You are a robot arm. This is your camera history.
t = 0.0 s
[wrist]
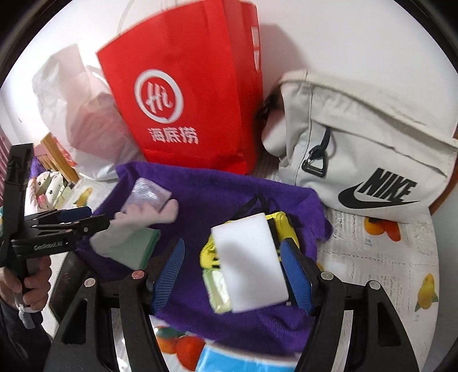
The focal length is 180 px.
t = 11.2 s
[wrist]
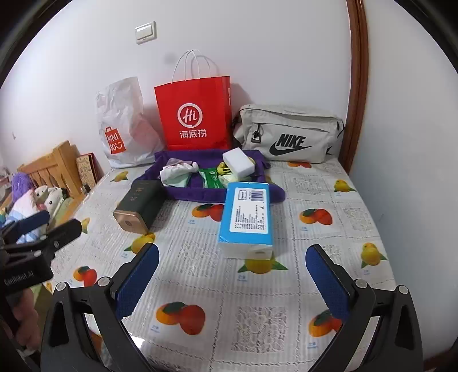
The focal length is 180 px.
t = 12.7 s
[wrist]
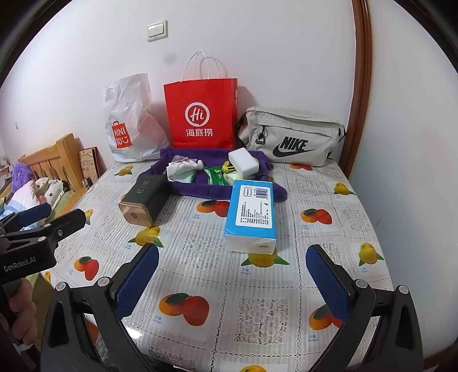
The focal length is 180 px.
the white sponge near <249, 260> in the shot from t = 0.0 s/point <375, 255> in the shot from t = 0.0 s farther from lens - point <375, 255> in the shot from t = 0.0 s
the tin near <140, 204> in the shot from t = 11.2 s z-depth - 13.5 in
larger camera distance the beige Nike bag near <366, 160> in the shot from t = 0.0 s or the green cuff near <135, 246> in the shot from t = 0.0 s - the green cuff
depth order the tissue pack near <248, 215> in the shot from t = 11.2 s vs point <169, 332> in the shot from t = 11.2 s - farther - the tissue pack near <248, 215> in the shot from t = 11.2 s
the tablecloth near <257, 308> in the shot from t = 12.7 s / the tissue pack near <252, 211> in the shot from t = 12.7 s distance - 6.8 in
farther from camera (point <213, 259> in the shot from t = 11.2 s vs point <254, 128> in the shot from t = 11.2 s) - point <254, 128> in the shot from t = 11.2 s
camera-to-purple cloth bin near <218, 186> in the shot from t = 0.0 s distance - 10.6 in
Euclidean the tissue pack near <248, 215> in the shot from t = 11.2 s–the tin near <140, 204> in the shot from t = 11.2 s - 9.0 in
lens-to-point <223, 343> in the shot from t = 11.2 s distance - 7.4 in
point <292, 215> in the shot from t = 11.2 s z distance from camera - 15.1 in
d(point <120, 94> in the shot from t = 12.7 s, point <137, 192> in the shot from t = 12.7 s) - 14.0 in
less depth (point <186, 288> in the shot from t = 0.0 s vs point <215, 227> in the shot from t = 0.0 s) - point <215, 227> in the shot from t = 0.0 s
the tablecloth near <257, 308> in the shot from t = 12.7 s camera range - 9.2 in
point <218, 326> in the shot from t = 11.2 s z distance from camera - 8.3 in
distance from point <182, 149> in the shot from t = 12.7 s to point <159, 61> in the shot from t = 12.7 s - 15.7 in
